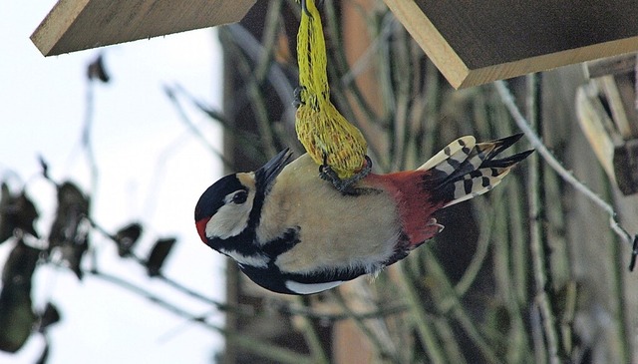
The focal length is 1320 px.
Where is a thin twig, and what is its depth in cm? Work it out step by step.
Location: (554, 163)
Endpoints: (494, 83), (630, 244)
Apparent size = sqrt((630 - 494)**2 + (244 - 83)**2) = 211 px
Actual size ~ 14.4 cm
Depth = focal length * actual size / apparent size = 1320 * 14.4 / 211 = 90.1 cm
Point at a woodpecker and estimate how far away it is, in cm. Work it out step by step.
Location: (338, 221)
Endpoints: (206, 242), (532, 150)
Apparent size = sqrt((532 - 206)**2 + (242 - 150)**2) = 339 px
Actual size ~ 21.0 cm
Depth = focal length * actual size / apparent size = 1320 * 21.0 / 339 = 81.8 cm
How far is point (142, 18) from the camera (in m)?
0.829
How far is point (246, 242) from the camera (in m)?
0.817
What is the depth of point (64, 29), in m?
0.786
